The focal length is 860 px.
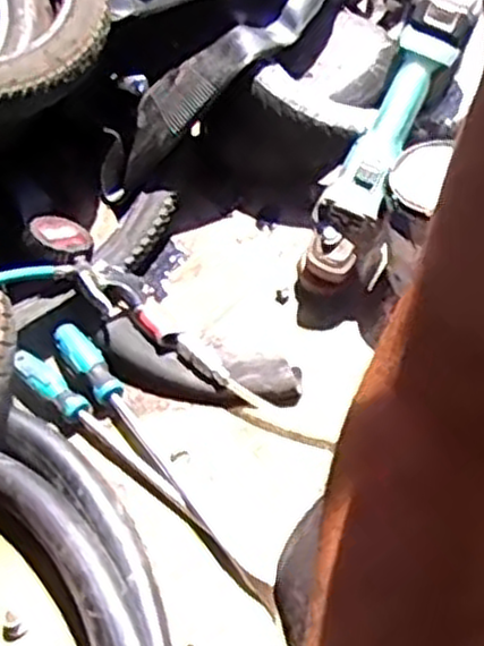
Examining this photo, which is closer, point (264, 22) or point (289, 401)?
point (289, 401)

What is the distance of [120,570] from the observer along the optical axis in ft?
2.41

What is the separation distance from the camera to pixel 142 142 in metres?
0.99

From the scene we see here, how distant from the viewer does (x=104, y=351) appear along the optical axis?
2.877 feet

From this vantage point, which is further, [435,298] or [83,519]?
[83,519]

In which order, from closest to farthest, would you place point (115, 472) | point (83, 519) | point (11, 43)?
1. point (83, 519)
2. point (115, 472)
3. point (11, 43)

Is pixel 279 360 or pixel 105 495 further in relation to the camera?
pixel 279 360

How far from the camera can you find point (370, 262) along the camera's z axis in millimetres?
941

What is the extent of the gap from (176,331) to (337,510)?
51.8 centimetres

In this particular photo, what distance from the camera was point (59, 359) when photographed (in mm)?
902

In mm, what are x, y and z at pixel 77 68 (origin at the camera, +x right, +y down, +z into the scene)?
(-175, -271, 907)

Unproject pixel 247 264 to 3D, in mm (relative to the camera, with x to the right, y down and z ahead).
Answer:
(7, -66, 966)

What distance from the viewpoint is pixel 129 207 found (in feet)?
3.24

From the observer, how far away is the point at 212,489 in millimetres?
794

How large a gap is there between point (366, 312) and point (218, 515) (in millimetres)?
272

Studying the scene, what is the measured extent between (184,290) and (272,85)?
259 millimetres

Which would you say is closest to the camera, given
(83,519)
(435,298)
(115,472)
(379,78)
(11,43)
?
(435,298)

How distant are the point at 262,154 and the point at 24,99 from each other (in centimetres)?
27.8

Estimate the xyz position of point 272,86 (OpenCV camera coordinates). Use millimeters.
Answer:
(35, -273, 980)

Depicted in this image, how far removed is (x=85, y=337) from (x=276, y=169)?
301mm

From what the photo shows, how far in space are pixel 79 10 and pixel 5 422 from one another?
444mm

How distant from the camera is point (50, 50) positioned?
88.8 cm

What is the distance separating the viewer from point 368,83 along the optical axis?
3.404 feet
